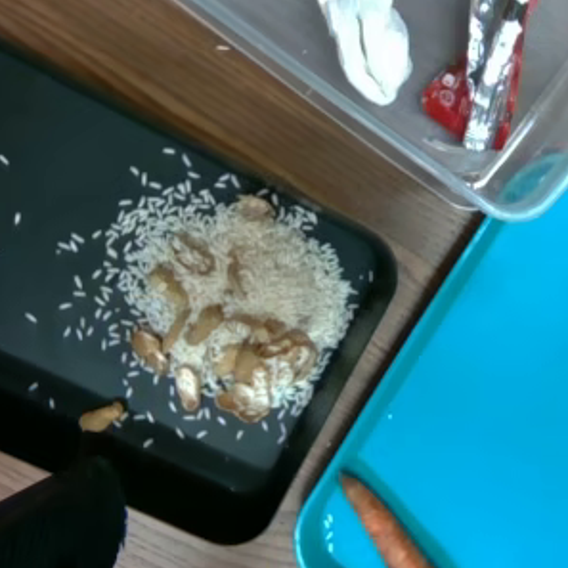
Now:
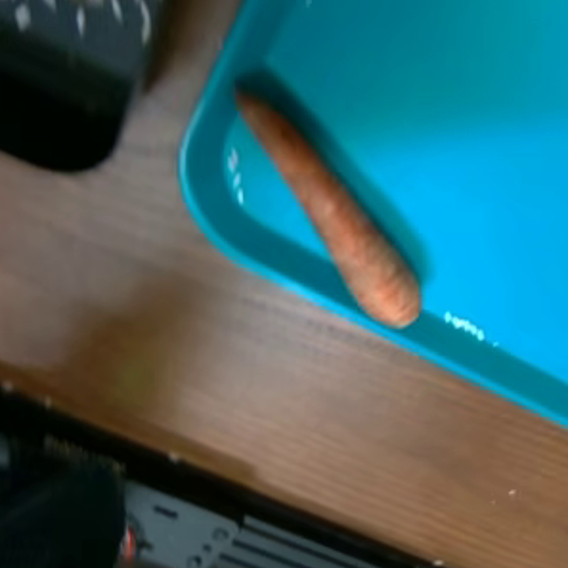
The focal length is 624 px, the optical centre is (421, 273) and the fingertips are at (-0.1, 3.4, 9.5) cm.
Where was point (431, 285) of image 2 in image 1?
out of view
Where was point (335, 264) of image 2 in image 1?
out of view
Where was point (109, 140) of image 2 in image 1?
[266, 522]
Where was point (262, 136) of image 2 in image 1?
[357, 506]
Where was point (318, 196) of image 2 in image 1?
[394, 546]
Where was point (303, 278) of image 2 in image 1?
out of view
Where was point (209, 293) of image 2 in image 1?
out of view
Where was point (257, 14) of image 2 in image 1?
[361, 426]
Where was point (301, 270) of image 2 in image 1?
out of view
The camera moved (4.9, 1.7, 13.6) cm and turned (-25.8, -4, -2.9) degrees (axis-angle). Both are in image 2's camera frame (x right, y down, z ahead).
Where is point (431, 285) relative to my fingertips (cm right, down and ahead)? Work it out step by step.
In image 1: out of view, so can't triangulate
Depth ≈ 30.0 cm
Right of the camera = (x − centre x) × depth ÷ focal length = (431 − 421) × 30.0 ÷ 624 = 0.5 cm
Down from the camera = (y − centre y) × depth ÷ focal length = (285 − 273) × 30.0 ÷ 624 = 0.6 cm
Offset = (right, down, depth) − fingertips = (0.5, 0.6, 30.0) − (-0.1, 3.4, 9.5) = (0.6, -2.8, 20.5) cm
Between the fingers? no
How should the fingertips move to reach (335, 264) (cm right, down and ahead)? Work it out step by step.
In image 1: out of view, so can't triangulate
Depth ≈ 26.8 cm
Right of the camera = (x − centre x) × depth ÷ focal length = (335 − 421) × 26.8 ÷ 624 = -3.7 cm
Down from the camera = (y − centre y) × depth ÷ focal length = (264 − 273) × 26.8 ÷ 624 = -0.4 cm
Offset = (right, down, depth) − fingertips = (-3.7, -0.4, 26.8) − (-0.1, 3.4, 9.5) = (-3.6, -3.8, 17.3) cm
Between the fingers? no
